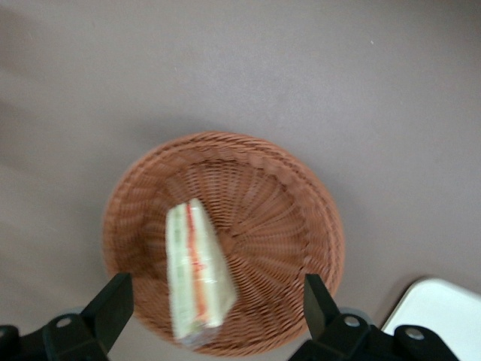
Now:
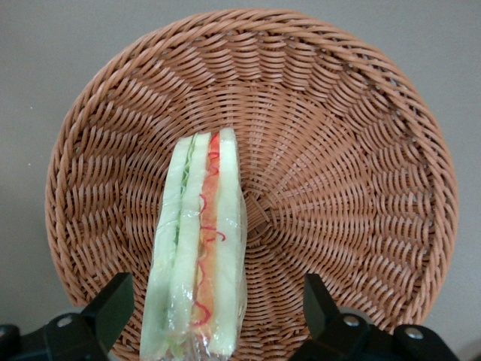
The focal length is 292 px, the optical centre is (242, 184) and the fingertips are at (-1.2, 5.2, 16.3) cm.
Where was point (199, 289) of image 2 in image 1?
[197, 298]
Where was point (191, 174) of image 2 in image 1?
[179, 234]
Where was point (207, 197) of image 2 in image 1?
[191, 246]
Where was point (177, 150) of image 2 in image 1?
[168, 219]
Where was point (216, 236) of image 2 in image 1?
[202, 267]
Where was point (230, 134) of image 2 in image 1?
[196, 202]
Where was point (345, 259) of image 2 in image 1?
[293, 251]
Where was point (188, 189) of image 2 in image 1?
[180, 244]
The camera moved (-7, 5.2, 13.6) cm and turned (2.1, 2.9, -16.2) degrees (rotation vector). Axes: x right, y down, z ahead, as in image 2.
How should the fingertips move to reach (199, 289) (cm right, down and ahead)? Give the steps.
Same point in image 1: (197, 298)
Lens distortion: small
Corrected for the turn = (197, 298) rotated by (-2.1, -2.9, 16.2) degrees = (149, 292)
Shift in x = 149 - 199 = -50 px
Pixels from centre = 149 - 242 = -93 px
Depth = (focal length · move right - pixels from centre · move ahead) / shift = (292 · (-7) - (-93) · 13.6) / (-50) = (-2044 - (-1264.8)) / (-50) = -779.2 / (-50) = 15.6 cm
Right of the camera = (x - centre x) · depth / focal length = (199 - 242) · 15.6 / 292 = -2.3 cm
Down from the camera = (y - centre y) · depth / focal length = (289 - 184) · 15.6 / 292 = 5.6 cm
Offset = (right, down, depth) - fingertips = (-2.3, 5.6, 15.6) - (-1.2, 5.2, 16.3) = (-1.1, 0.4, -0.7) cm
Between the fingers? yes
